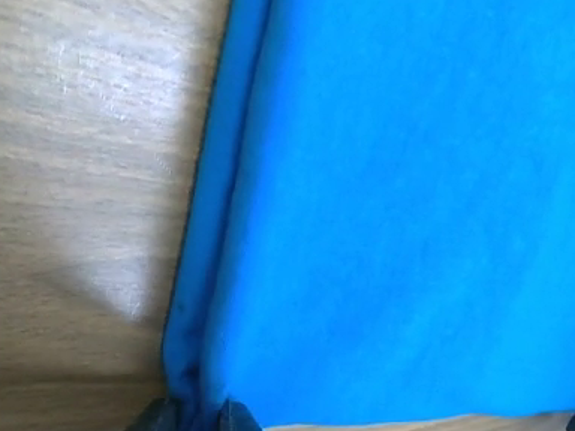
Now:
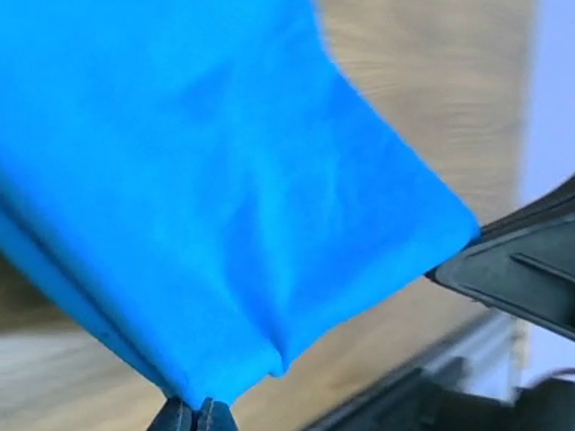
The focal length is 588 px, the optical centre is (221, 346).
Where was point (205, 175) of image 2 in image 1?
out of view
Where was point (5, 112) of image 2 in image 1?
out of view
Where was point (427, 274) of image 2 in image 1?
moved
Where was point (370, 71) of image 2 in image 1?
out of view
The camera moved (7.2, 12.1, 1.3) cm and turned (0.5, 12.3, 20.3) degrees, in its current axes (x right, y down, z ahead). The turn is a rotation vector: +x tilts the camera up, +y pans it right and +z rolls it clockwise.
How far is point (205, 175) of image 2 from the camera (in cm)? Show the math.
Match in image 1: out of view, so can't triangulate
Depth ≈ 22.9 cm
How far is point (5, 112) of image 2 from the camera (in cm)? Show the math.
Match in image 1: out of view, so can't triangulate
Depth ≈ 17.3 cm
